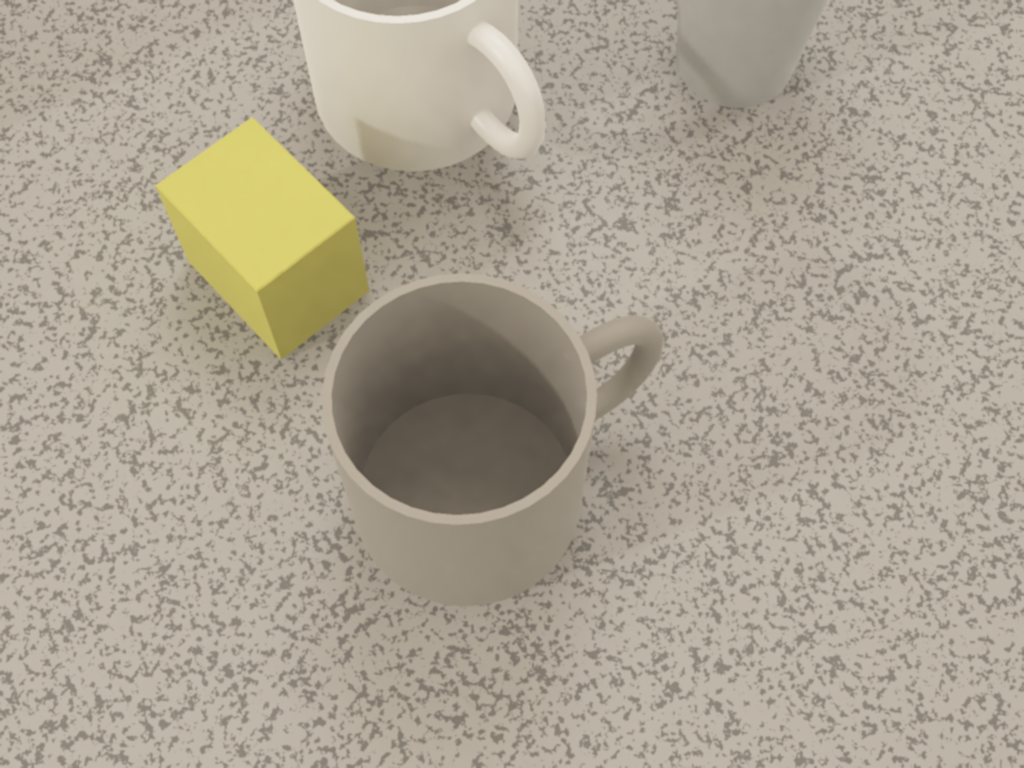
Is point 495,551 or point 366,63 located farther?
point 366,63

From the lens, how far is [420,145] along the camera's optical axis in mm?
539

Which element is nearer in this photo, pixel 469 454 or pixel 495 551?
pixel 495 551

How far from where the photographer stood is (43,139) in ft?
1.841

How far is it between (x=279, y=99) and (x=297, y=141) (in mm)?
24

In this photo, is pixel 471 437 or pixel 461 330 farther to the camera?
pixel 471 437

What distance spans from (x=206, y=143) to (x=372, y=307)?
179 mm

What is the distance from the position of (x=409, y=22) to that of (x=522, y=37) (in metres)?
0.124

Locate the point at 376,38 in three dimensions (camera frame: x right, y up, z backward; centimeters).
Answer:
(-4.9, 12.5, -47.9)

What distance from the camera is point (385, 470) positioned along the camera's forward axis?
495 mm

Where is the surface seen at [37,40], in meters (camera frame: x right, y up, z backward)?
(-0.210, 0.152, -0.583)

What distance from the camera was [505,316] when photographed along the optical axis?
1.457ft

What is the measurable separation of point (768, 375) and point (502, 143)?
14.0 centimetres

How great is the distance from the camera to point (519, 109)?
491mm

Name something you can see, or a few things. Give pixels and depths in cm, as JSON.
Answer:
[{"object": "block", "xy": [266, 236], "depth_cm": 47.6}]

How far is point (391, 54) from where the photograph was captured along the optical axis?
486 millimetres

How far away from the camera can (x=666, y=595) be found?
48.0 cm

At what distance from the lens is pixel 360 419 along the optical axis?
0.467 metres
